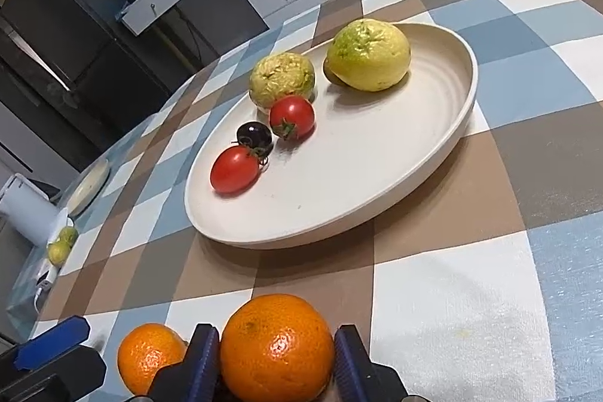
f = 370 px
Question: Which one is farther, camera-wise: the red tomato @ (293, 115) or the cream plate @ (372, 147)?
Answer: The red tomato

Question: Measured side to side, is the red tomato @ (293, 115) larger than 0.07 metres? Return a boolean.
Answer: False

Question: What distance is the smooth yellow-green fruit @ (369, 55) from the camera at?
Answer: 0.198 metres

